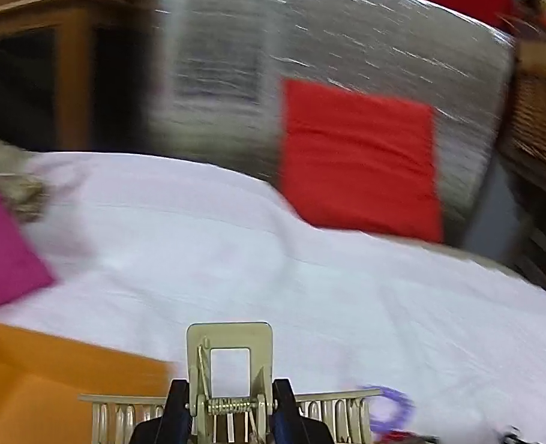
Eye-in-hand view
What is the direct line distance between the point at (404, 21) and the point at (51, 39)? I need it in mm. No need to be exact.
Around 837 millimetres
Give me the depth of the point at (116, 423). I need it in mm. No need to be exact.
Around 108 millimetres
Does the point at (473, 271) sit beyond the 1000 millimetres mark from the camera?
Nope
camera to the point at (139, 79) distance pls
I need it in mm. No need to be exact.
Around 907 millimetres
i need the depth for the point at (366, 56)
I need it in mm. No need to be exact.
Around 869 millimetres
